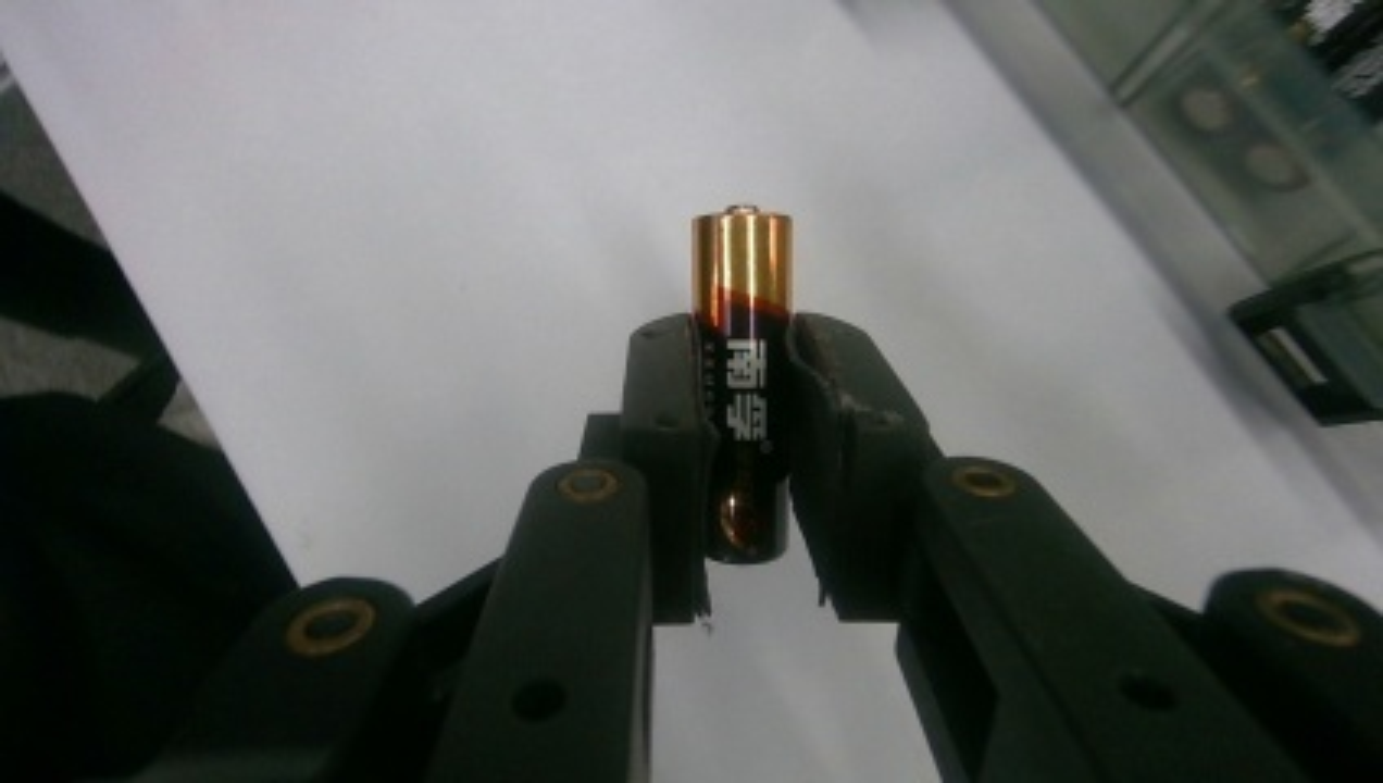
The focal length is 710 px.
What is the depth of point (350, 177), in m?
0.162
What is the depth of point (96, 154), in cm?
16.9
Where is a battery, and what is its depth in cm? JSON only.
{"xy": [742, 236], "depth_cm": 8.8}
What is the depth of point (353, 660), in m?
0.055
